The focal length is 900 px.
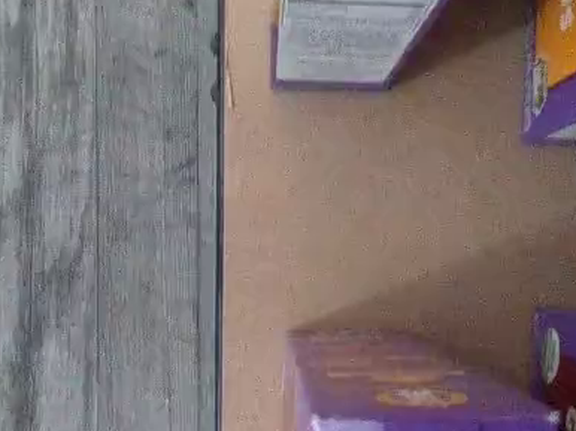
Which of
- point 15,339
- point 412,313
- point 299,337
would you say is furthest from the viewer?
point 15,339

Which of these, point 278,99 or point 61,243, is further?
point 61,243

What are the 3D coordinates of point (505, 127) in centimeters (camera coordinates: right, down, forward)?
(8.9, -3.6, 37.0)

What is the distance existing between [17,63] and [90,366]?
5.75 inches

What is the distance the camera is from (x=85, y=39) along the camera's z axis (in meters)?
0.437

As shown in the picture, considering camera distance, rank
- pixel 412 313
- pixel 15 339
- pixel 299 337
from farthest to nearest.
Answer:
pixel 15 339
pixel 412 313
pixel 299 337

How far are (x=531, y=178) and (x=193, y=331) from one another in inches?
6.90

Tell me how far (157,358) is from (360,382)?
0.240 metres

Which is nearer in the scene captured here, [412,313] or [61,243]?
[412,313]

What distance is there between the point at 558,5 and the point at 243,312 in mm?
167

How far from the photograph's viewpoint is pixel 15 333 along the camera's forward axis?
0.430 m

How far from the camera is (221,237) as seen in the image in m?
0.371

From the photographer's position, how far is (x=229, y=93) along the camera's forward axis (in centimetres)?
36.9

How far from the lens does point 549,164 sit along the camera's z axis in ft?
1.211

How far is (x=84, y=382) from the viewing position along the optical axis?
1.412 feet

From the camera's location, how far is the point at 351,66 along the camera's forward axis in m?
0.322

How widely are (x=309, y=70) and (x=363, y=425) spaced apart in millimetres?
191

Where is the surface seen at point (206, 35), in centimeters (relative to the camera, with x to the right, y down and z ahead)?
(-3.9, -8.6, 43.9)

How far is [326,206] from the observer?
36.7 centimetres

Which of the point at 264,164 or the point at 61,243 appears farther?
the point at 61,243

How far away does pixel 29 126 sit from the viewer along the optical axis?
0.435m

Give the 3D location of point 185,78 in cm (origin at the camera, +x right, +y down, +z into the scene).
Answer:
(-4.9, -6.5, 43.8)

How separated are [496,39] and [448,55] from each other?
2.1 cm
